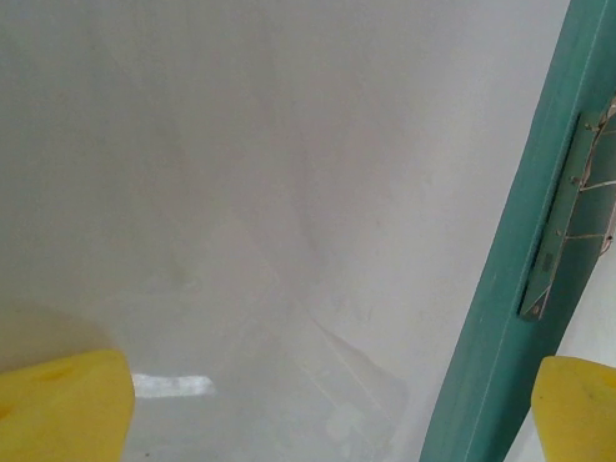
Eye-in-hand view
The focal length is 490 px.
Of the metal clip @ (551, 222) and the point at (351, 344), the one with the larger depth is the metal clip @ (551, 222).
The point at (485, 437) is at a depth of two hundred thirty-nine millimetres.
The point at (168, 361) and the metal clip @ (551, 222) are one hundred eighty-seven millimetres apart.
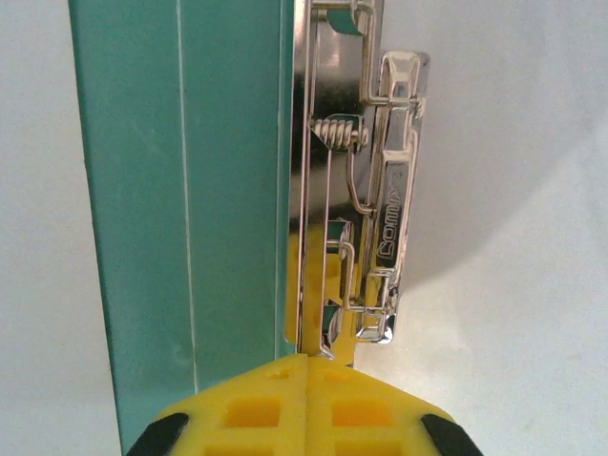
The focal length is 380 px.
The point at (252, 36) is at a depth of seventy-two millimetres.
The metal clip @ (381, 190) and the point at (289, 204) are twenty millimetres apart.
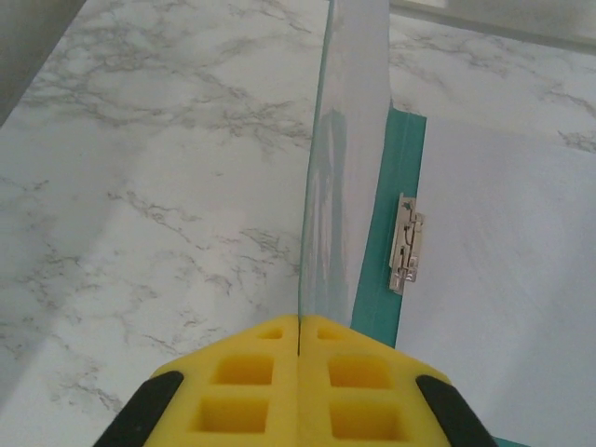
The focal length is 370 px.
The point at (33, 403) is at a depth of two hundred ninety millimetres.
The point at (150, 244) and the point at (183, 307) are sixty-nine millimetres apart.
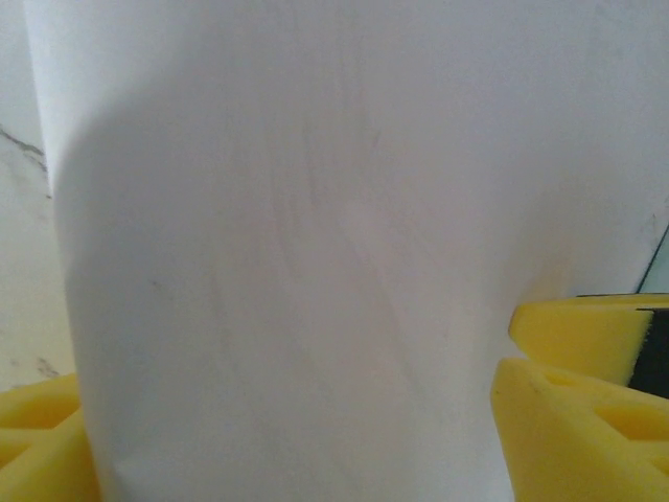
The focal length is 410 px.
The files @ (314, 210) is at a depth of one hundred twelve millimetres.
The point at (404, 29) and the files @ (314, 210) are fifty-nine millimetres apart.
